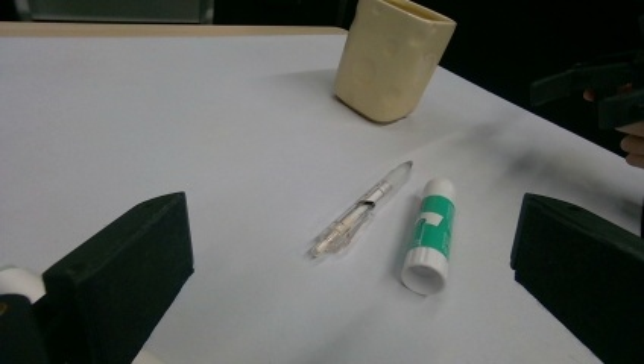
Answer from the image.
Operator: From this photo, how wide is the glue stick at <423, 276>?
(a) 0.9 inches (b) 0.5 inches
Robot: a
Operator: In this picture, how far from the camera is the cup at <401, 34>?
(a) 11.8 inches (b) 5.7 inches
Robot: a
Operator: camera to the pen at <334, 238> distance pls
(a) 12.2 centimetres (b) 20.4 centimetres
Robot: b
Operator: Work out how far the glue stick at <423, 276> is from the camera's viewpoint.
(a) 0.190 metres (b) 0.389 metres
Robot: a
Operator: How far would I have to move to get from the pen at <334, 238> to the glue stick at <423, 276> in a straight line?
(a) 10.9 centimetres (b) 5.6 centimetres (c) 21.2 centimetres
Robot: b
